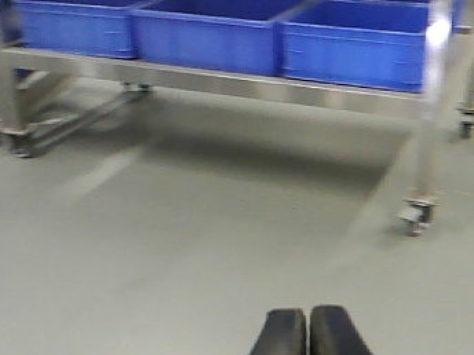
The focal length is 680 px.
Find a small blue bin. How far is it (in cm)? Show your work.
Pixel: (353, 43)
Opposite edges: (284, 36), (423, 48)
Apparent size = √((423 - 284)² + (48 - 36)²) = 140 px
Actual size ≈ 39.4 cm
Depth = focal length · actual size / apparent size = 680 · 39.4 / 140 = 191.4 cm
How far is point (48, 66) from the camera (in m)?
2.262
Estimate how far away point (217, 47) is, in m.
2.022
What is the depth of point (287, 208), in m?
2.084
